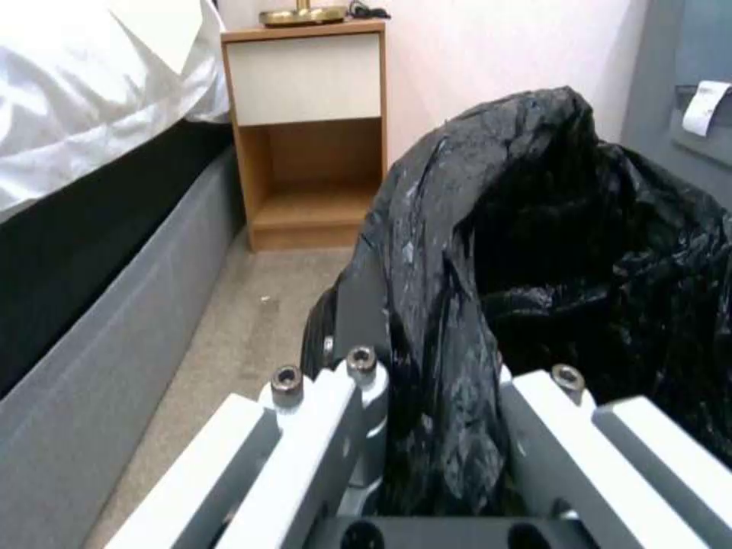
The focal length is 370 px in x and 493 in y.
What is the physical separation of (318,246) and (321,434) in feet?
3.35

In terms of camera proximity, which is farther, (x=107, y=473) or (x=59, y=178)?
(x=107, y=473)

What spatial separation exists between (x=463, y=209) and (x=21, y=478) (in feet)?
1.81

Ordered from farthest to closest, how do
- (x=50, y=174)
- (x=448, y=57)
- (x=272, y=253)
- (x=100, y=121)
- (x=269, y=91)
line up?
1. (x=448, y=57)
2. (x=272, y=253)
3. (x=269, y=91)
4. (x=100, y=121)
5. (x=50, y=174)

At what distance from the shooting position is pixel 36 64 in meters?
0.41

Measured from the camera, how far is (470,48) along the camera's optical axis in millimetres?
1189

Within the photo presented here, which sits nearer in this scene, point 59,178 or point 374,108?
point 59,178

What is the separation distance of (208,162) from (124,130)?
465 millimetres

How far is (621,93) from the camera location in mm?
1232

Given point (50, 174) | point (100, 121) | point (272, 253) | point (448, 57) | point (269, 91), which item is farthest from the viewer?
point (448, 57)

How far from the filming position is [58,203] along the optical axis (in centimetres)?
50.6

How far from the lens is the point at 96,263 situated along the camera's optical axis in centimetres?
58.1

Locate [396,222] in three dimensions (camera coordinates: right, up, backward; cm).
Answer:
(1.1, 1.4, -13.5)

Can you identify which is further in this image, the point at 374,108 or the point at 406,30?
the point at 406,30

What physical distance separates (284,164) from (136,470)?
885mm

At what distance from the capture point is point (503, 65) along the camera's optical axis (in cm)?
120.7

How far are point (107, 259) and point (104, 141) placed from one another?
0.15 m

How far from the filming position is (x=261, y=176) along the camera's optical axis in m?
1.15

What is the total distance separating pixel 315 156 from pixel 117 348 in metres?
0.84

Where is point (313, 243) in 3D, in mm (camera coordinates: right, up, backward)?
(-148, 67, -1083)

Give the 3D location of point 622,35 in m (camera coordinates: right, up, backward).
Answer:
(0.818, 0.569, -1.169)

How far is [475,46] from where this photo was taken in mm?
1187

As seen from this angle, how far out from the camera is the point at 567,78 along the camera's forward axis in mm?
1213
